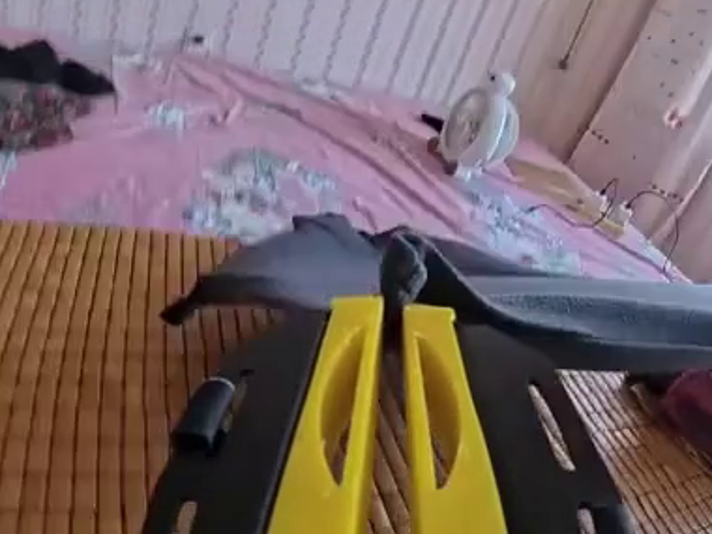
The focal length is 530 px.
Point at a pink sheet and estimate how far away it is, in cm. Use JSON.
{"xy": [193, 145], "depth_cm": 129.0}
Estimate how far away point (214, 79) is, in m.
1.730
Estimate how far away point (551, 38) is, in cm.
245.8
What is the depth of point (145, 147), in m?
1.192
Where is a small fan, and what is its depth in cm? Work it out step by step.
Location: (482, 126)
Edges: (441, 158), (513, 104)
Apparent size = √((513 - 441)² + (158 - 104)²) = 90 px
True size ≈ 30.0 cm
Distance from the camera = focal length × true size / apparent size = 530 × 30.0 / 90 = 176.7 cm
